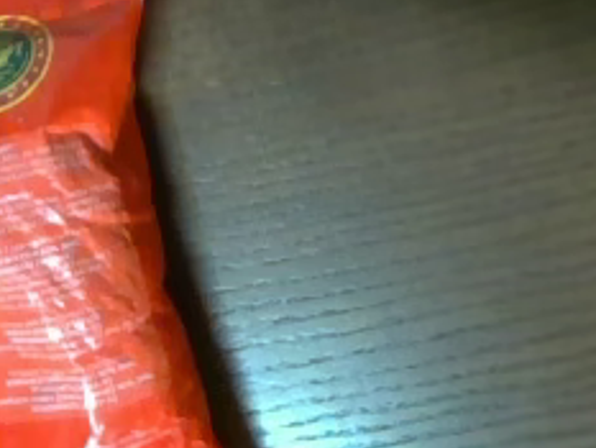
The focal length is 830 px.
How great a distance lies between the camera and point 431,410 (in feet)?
0.702

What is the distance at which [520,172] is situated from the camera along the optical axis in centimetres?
20.3

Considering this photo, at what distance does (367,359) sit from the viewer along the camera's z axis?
21.3 centimetres

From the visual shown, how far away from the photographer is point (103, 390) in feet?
0.610

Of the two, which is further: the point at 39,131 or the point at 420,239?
the point at 420,239

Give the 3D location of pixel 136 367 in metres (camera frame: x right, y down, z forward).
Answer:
(-0.036, 0.032, 0.187)

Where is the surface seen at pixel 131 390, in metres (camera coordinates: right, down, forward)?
(-0.037, 0.037, 0.187)

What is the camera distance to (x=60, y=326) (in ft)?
0.602

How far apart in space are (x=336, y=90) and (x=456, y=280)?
2.21 inches

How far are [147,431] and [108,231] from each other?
0.046 m

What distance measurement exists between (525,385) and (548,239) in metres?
0.038

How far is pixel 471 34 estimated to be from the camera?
0.654 feet

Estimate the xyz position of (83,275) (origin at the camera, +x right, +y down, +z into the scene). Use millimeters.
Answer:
(-46, 11, 182)

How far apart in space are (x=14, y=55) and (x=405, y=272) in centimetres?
10.5

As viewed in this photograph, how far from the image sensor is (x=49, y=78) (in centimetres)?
18.0

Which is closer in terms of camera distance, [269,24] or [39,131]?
[39,131]

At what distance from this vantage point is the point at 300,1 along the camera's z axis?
0.201 meters

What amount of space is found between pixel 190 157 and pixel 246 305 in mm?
40

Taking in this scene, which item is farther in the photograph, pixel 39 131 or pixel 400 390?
pixel 400 390

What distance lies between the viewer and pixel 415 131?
0.669 feet

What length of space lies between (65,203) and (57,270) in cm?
1.5
